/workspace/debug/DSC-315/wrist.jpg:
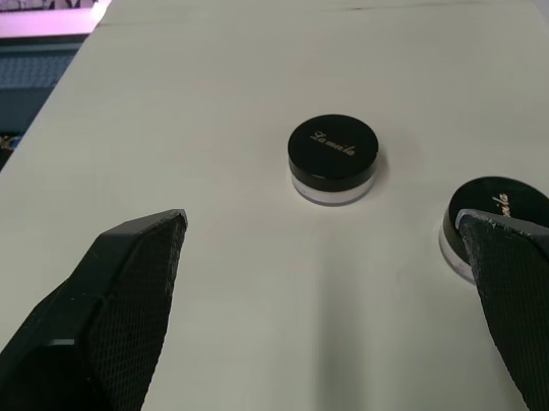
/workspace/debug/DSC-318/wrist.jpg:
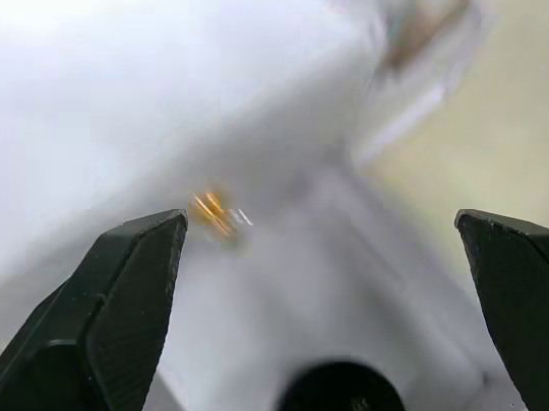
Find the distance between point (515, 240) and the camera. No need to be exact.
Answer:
Approximately 77 mm.
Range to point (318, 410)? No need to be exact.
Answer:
Approximately 155 mm.
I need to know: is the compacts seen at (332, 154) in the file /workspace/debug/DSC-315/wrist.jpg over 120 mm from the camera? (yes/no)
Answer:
Yes.
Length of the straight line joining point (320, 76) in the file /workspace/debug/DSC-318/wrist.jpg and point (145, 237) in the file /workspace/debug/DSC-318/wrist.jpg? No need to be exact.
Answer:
Approximately 82 mm.
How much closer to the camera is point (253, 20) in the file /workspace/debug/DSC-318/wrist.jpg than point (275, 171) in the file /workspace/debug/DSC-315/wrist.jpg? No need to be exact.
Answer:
113 mm.
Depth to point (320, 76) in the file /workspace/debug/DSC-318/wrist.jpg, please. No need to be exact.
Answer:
Approximately 130 mm.
